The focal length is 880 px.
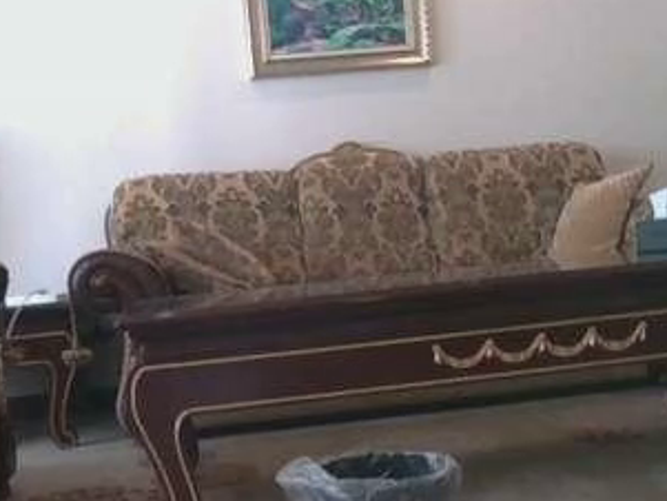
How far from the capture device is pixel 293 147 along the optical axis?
12.717ft

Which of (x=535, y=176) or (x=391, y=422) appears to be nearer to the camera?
(x=391, y=422)

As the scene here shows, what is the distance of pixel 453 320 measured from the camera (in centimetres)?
177.0

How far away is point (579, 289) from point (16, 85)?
2.73 m

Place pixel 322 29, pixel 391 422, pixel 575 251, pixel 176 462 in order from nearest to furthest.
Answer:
pixel 176 462 → pixel 391 422 → pixel 575 251 → pixel 322 29

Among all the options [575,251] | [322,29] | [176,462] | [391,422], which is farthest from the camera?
[322,29]

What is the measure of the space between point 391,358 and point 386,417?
1.31 m

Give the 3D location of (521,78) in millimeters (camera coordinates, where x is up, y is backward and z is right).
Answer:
(748, -4038, 824)

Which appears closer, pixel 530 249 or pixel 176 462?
pixel 176 462

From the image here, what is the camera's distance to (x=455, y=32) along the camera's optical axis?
399.9 centimetres

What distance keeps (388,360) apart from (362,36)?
2.47 m

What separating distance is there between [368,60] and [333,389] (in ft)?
8.09

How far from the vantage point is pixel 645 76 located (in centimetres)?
412.5

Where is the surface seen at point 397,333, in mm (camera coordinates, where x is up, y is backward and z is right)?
(-168, -1748, 126)

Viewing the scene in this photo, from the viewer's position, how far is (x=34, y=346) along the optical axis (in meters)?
2.87

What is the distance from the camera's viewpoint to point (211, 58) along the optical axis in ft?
12.53

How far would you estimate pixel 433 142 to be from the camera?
3972mm

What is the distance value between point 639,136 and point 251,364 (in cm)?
294.3

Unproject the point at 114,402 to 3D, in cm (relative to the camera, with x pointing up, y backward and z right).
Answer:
(-59.3, -331.5, -85.6)

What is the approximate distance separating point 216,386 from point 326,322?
25.1cm

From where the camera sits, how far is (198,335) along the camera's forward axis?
1.67 meters

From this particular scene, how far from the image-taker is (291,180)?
3.63 m

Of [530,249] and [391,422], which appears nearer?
[391,422]
